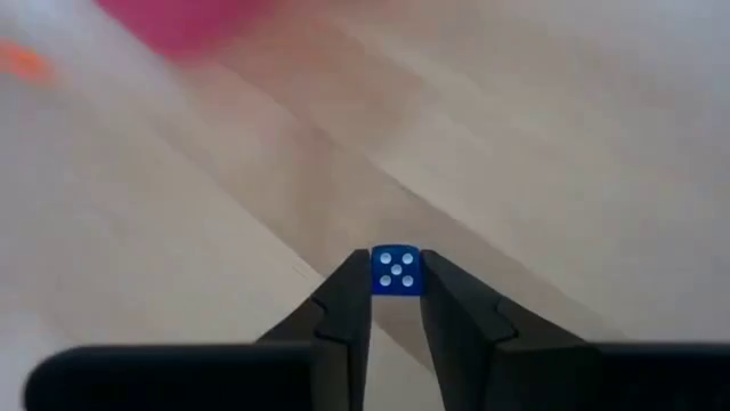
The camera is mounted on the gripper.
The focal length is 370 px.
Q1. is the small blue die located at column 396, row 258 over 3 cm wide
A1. No.

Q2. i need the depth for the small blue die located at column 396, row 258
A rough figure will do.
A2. 9 cm.

